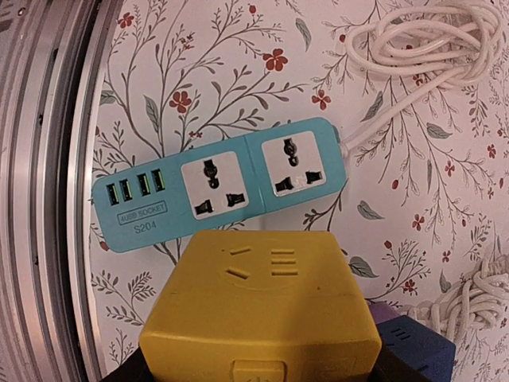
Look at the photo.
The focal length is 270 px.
- If the screen darkens row by row starting at the bottom, which of the yellow plastic socket cube near 257,305 or the teal plastic power strip goes dark first?
- the yellow plastic socket cube
- If you swept your eyes up from the bottom edge of the picture, which of the teal plastic power strip or the yellow plastic socket cube near 257,305 would you come to first?
- the yellow plastic socket cube
- Would the camera flash's light be weaker by the time it reached the teal plastic power strip than at the yellow plastic socket cube near 257,305?
- yes
